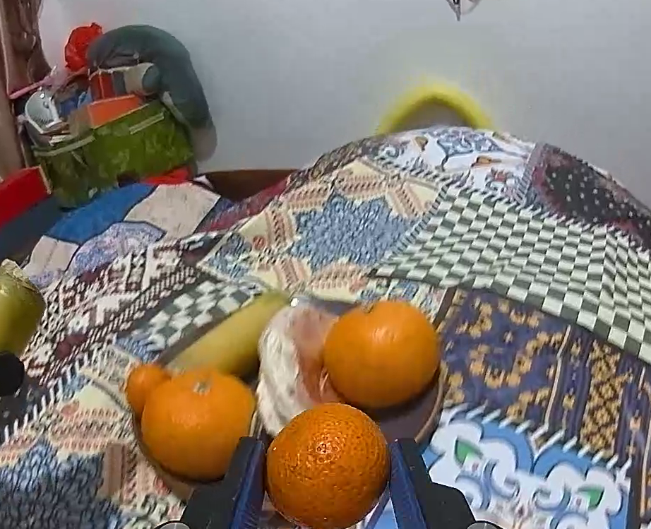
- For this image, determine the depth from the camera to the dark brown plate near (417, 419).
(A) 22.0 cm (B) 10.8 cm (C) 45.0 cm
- (A)
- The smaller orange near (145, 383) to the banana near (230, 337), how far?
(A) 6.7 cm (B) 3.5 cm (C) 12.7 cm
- (A)
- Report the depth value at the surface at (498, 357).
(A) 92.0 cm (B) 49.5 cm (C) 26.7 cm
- (C)
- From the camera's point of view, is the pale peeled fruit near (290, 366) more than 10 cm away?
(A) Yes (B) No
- (A)
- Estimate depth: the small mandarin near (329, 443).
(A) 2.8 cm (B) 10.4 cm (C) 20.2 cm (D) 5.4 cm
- (B)
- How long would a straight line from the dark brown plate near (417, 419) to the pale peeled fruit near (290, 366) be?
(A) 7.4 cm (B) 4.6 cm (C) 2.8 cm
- (A)
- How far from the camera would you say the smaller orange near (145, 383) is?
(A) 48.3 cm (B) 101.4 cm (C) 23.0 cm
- (C)
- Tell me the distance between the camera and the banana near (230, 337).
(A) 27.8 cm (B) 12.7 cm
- (A)
